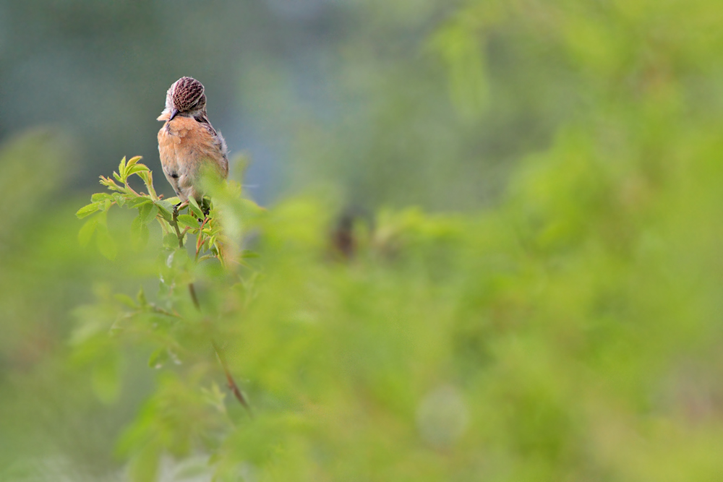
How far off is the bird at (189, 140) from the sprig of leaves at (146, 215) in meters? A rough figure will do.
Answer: approximately 0.26 metres
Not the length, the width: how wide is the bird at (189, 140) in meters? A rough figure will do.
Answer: approximately 0.06 metres
